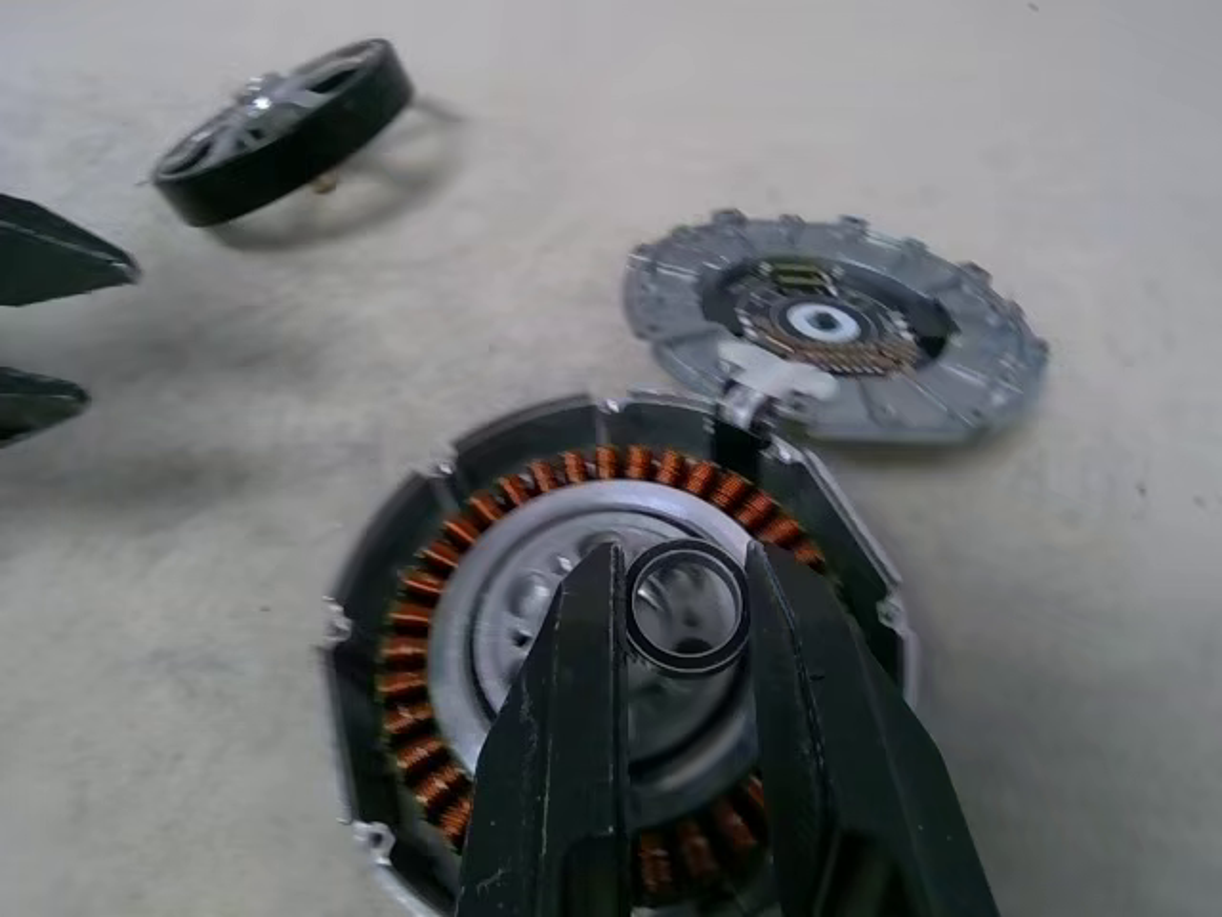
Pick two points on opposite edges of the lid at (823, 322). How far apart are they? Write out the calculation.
Real size ≈ 9.1 cm
Edges: (633, 251), (1036, 402)
Size in the image = sqrt((1036 - 633)^2 + (402 - 251)^2) = 430 px
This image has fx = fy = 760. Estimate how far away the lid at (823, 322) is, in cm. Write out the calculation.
Distance = focal length * real size / size in the image = 760 * 9.1 / 430 = 16.1 cm
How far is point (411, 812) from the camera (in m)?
0.11
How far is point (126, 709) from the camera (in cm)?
13.1
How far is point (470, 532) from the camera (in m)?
0.13
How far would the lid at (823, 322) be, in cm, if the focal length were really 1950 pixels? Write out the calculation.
Distance = focal length * real size / size in the image = 1950 * 9.1 / 430 = 41.3 cm
